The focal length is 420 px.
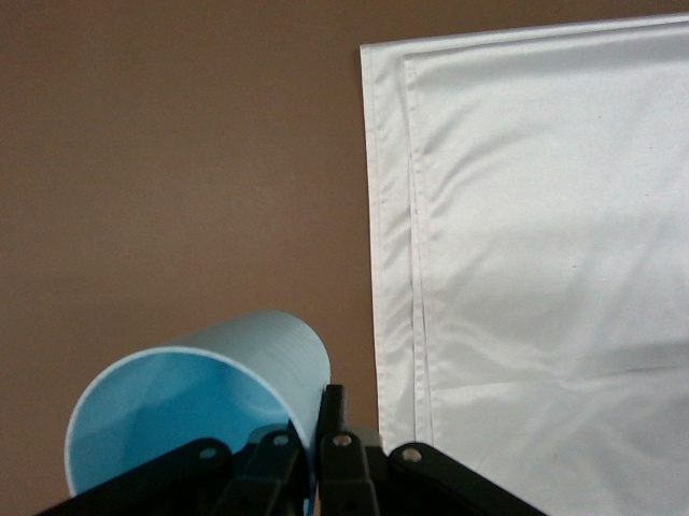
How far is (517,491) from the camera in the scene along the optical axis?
466 mm

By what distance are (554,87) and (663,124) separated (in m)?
0.116

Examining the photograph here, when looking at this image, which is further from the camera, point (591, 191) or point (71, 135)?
point (71, 135)

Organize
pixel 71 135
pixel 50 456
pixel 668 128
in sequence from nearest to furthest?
1. pixel 668 128
2. pixel 71 135
3. pixel 50 456

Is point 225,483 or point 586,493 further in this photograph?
point 586,493

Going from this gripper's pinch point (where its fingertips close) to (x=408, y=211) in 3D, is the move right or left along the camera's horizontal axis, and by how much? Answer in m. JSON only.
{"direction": "right", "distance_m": 0.075}

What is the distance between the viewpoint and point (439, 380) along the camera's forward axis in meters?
0.458

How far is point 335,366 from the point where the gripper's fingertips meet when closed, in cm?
30.7

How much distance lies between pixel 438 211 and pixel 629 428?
317mm

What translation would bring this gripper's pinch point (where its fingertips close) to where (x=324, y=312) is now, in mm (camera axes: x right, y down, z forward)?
(-15, -7, 297)

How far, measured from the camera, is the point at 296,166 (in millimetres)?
447

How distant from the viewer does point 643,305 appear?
43.8 centimetres

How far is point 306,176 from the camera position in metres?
0.448

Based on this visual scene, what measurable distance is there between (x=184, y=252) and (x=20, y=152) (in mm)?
216

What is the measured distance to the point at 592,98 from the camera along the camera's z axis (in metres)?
0.420

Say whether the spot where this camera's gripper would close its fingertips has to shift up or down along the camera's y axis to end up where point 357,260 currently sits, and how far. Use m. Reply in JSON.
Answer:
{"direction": "up", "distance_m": 0.064}

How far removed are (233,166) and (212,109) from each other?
0.064 metres

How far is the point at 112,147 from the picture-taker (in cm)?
45.7

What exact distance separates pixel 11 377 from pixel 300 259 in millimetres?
375

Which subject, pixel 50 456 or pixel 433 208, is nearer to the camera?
pixel 433 208

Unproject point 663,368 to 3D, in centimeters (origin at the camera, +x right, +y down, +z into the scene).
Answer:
(33.8, 11.3, 44.3)

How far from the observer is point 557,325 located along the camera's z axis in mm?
446

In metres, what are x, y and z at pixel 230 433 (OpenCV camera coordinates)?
(-0.051, 0.075, 0.182)

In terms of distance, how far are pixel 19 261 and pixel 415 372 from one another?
0.468 meters

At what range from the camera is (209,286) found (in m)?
0.466

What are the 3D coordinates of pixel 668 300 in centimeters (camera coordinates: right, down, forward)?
(33.8, 4.0, 43.6)

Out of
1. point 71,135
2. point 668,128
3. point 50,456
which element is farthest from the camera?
point 50,456
